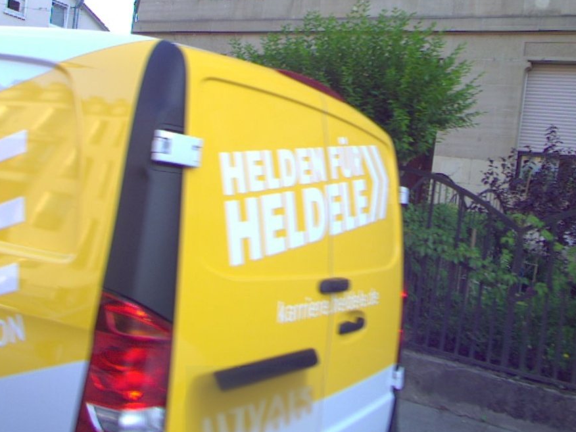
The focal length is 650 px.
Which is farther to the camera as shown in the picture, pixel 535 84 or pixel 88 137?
pixel 535 84

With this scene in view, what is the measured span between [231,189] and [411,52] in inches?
162

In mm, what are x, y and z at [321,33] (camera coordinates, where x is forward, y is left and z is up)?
(5011, -267, 1371)

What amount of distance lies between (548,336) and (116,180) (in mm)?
3760

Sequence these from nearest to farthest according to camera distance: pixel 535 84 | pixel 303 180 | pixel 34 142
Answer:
pixel 34 142 < pixel 303 180 < pixel 535 84

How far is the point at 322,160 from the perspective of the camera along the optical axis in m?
2.10

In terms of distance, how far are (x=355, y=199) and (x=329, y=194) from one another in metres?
0.19

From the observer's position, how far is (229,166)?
1572mm

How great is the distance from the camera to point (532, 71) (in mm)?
10400

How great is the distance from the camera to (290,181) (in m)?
1.93

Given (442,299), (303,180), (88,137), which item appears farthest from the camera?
(442,299)

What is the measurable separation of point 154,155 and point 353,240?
1.03m

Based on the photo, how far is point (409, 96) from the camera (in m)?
4.66

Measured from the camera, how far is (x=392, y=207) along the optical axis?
2670 millimetres

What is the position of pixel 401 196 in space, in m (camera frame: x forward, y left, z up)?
(2.78, -0.49, 0.08)

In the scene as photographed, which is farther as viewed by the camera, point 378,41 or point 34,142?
point 378,41

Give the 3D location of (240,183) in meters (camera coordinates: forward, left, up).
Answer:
(1.61, 0.11, 0.08)

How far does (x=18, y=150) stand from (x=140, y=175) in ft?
1.11

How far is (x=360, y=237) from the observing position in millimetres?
2340

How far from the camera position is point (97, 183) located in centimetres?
157

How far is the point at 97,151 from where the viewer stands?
1.35 meters

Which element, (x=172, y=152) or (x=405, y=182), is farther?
(x=405, y=182)

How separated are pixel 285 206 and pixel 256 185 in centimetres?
15
